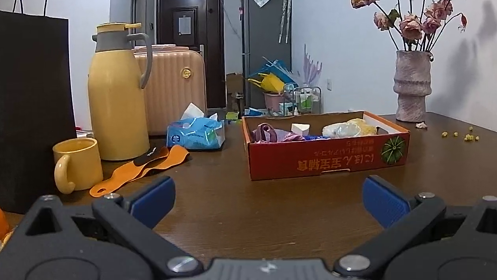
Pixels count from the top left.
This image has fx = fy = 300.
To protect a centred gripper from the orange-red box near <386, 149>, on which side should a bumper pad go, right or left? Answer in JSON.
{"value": "right"}
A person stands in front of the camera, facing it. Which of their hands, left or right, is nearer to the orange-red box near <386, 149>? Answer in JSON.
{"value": "left"}
